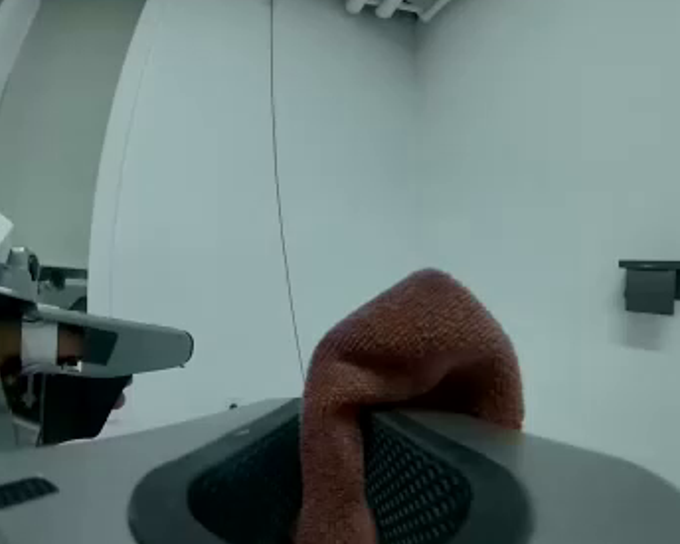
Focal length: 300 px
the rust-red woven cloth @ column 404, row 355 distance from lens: 0.093 meters.
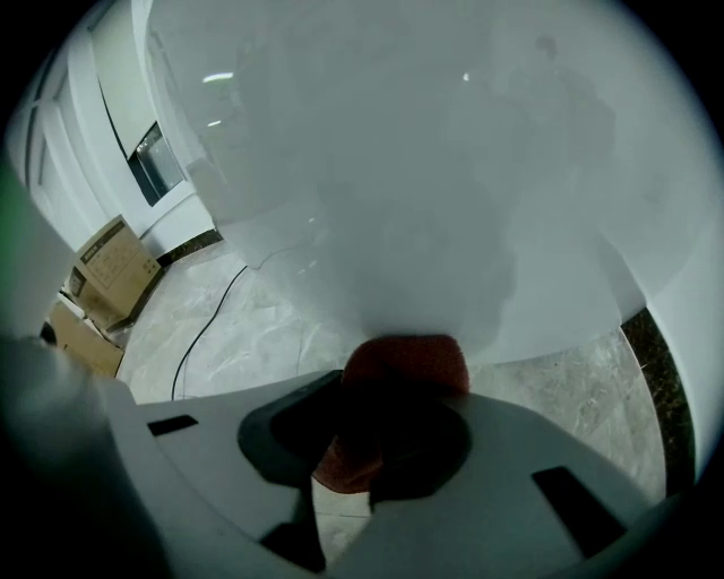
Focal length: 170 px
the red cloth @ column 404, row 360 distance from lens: 0.089 meters.
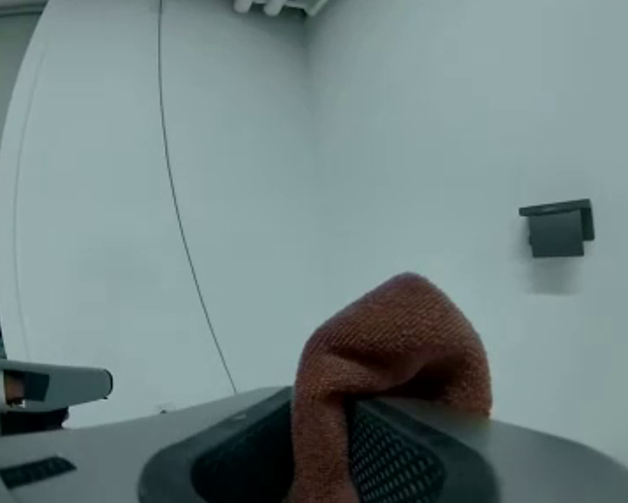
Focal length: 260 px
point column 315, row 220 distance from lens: 1.468 meters.
